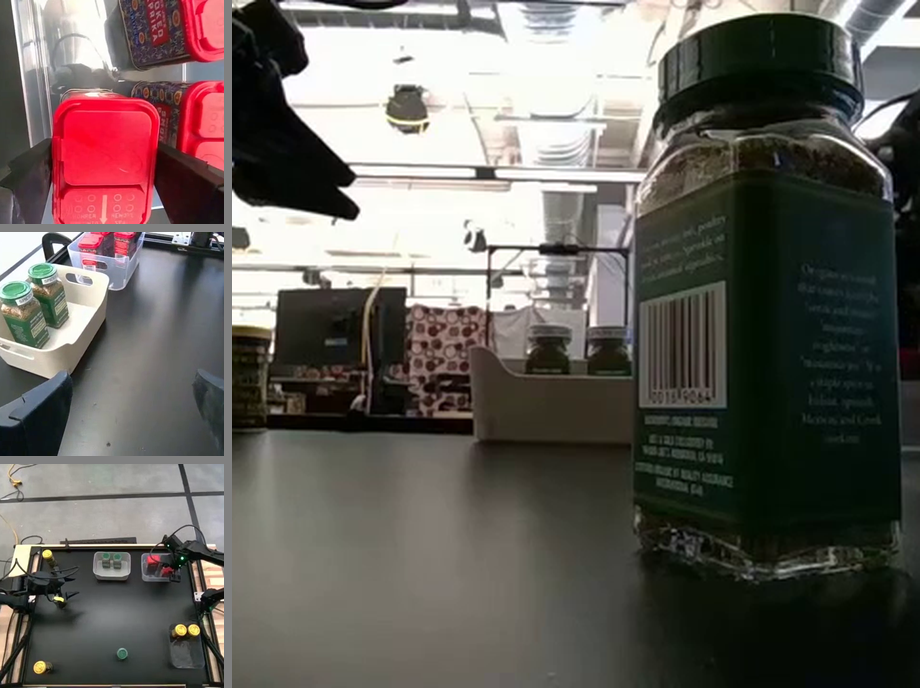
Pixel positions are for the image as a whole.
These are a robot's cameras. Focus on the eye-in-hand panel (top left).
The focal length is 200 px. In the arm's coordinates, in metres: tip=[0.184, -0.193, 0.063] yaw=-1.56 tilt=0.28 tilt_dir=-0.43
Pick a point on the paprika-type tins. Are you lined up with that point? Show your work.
Paprika-type tins: at (105, 162)
Spot straight below the gripper: (103, 146)
Offset right in the image ≈ -0.004 m
Offset up in the image ≈ -0.001 m
Image right, in the arm's axes = (cos(yaw), sin(yaw)) = (cos(-1.56), sin(-1.56)) = (0.011, -1.000)
Image up, in the arm's axes = (-sin(yaw), cos(yaw)) = (1.000, 0.011)
Move = offset right · image right + offset up · image up = -0.004 · (0.011, -1.000) + (-0.001) · (1.000, 0.011) = (-0.001, 0.004) m
New position = tip + move = (0.184, -0.193) + (-0.001, 0.004) = (0.183, -0.189) m
Distance to move = √((-0.001)² + 0.004²) = 0.004 m
Lined up (within 0.02 m)? 0.004 < 0.02, so yes
